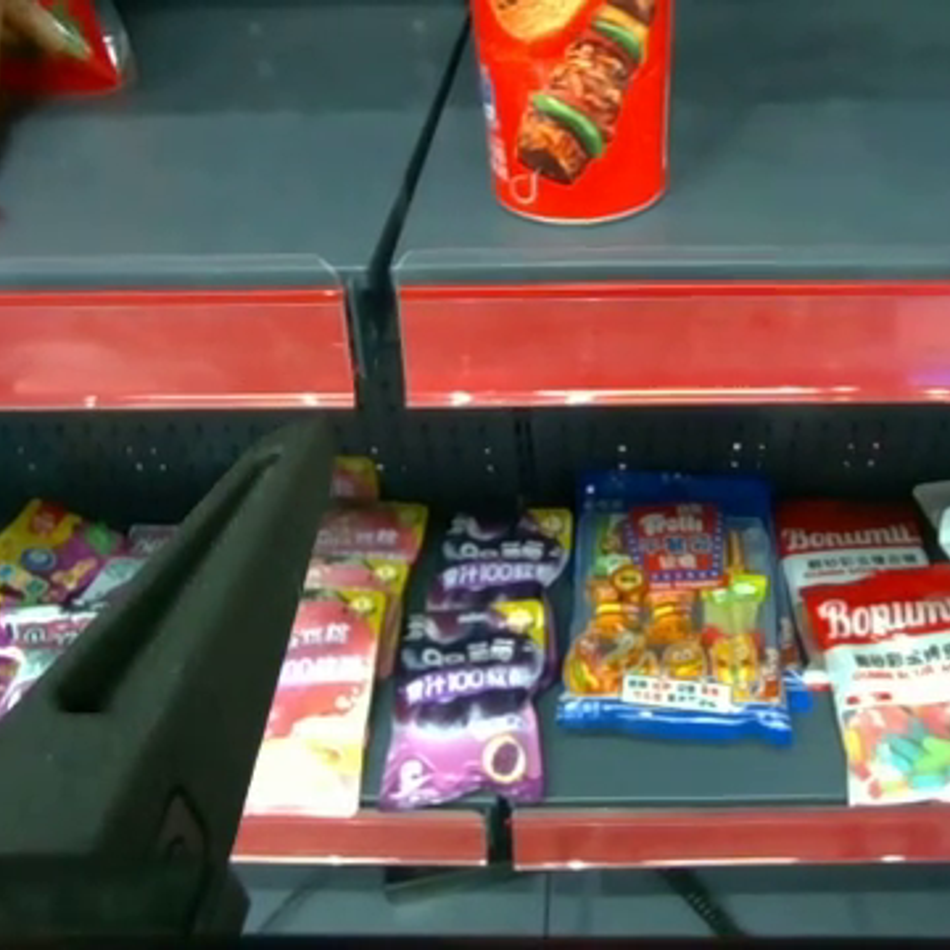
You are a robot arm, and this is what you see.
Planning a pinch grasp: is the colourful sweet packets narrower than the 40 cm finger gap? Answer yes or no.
yes
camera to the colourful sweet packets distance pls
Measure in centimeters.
63.8 cm
